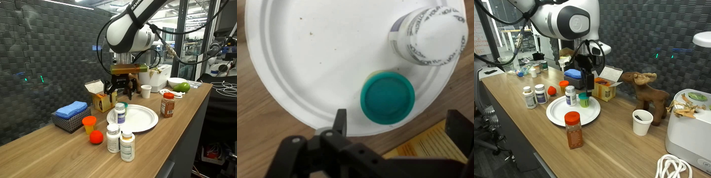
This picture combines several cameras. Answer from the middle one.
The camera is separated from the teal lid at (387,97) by 6.7 inches.
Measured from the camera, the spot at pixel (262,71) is 7.8 inches away.
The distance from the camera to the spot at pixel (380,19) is 7.8 inches.
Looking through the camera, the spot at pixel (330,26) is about 7.9 inches away.
